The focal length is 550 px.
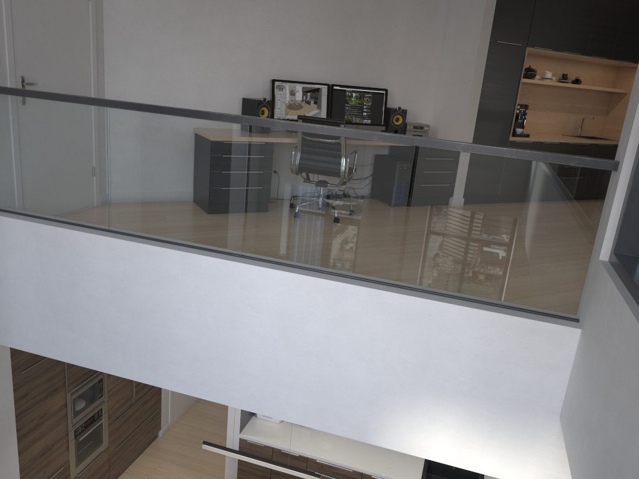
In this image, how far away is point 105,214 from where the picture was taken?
151 inches

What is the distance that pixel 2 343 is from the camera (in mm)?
4283

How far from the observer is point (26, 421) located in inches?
189

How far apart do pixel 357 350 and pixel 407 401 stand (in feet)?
1.42

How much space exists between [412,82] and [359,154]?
378cm

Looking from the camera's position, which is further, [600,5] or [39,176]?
[600,5]

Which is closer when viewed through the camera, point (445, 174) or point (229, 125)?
point (445, 174)

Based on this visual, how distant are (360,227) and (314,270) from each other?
0.41 metres

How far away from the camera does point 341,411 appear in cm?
355

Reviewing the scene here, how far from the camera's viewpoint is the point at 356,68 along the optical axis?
6191mm

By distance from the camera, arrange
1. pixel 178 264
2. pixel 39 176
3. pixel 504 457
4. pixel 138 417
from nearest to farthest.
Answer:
pixel 504 457 → pixel 178 264 → pixel 39 176 → pixel 138 417

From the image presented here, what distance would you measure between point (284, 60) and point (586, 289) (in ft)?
12.9

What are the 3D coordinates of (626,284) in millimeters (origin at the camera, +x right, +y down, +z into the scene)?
(1370, 199, 2466)

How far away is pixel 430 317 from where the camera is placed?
126 inches

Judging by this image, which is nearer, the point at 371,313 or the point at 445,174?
the point at 445,174

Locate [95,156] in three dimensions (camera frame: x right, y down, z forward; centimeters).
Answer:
(-151, -56, 373)

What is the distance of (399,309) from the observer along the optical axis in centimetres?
326

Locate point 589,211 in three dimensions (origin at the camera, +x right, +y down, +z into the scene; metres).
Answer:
(1.42, -0.15, 2.92)

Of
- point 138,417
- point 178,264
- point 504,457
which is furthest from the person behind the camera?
point 138,417

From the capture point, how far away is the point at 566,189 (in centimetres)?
292

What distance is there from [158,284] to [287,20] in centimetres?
328

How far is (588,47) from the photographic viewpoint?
6968 mm

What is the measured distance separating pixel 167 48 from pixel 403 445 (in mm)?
4044
